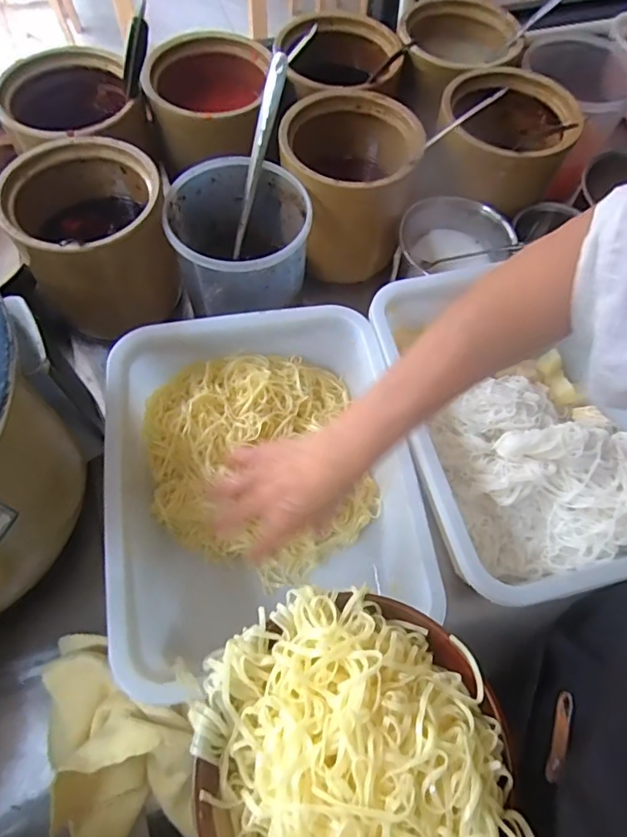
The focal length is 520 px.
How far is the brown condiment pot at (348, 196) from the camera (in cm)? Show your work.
Opposite edges: (351, 89), (351, 284)
Actual size ~ 24.0 cm
Apparent size = 284 - 89 = 195 px
Distance = focal length * actual size / apparent size = 520 * 24.0 / 195 = 64.0 cm
